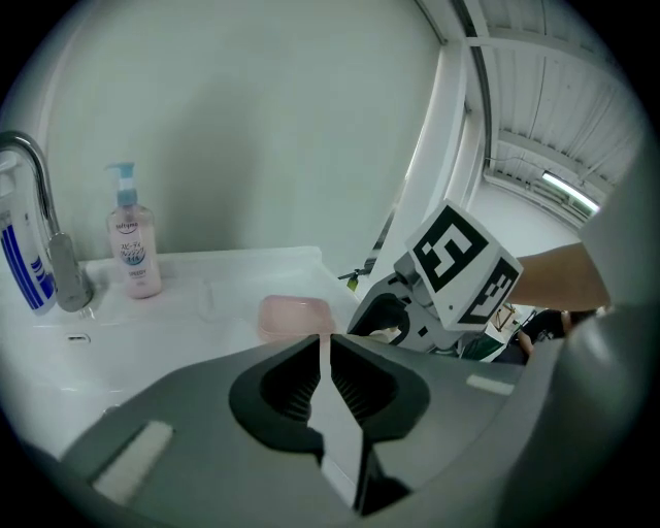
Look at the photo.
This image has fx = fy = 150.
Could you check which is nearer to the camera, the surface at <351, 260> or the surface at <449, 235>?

the surface at <449, 235>

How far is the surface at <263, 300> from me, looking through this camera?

24.5 cm

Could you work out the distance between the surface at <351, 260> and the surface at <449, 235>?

86.9 cm

